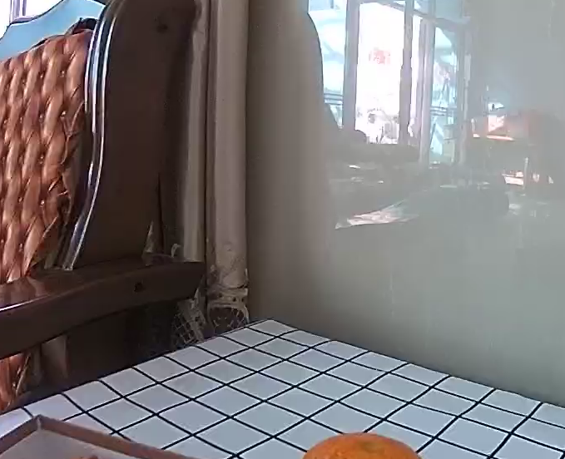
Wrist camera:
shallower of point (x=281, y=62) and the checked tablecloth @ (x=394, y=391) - the checked tablecloth @ (x=394, y=391)
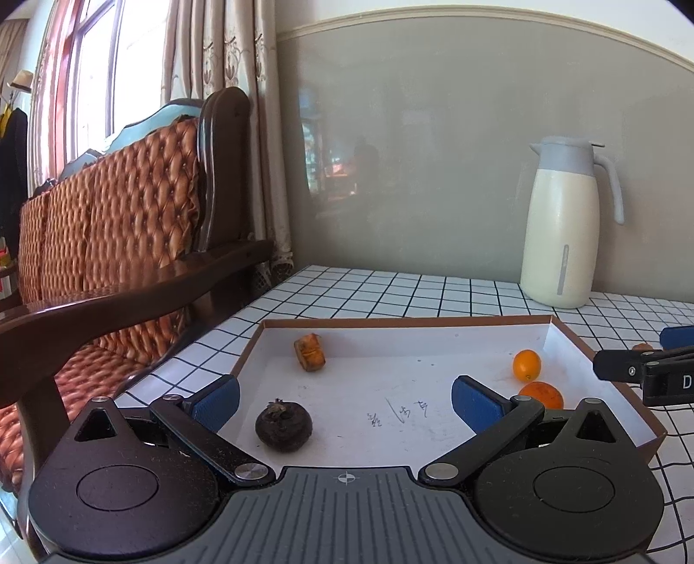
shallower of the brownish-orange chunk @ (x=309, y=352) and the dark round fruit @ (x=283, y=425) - the dark round fruit
